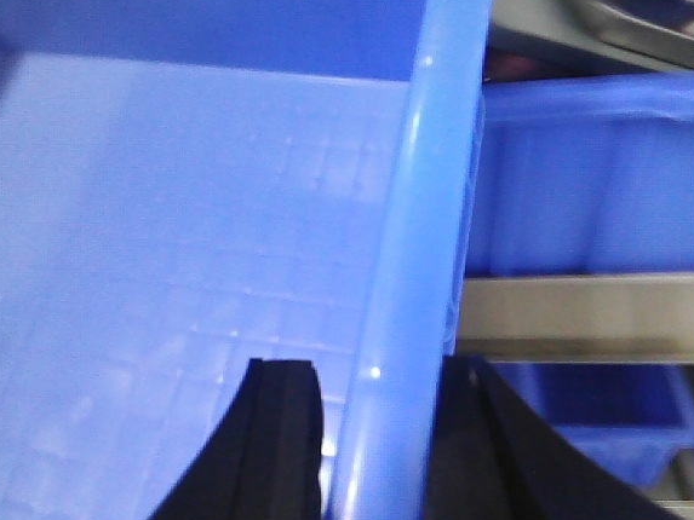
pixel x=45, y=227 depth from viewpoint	32.0cm
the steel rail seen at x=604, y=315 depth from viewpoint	44.9cm
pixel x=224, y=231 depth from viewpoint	30.0cm
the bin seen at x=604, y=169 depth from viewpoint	35.8cm
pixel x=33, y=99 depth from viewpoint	36.0cm
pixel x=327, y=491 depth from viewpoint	10.6cm
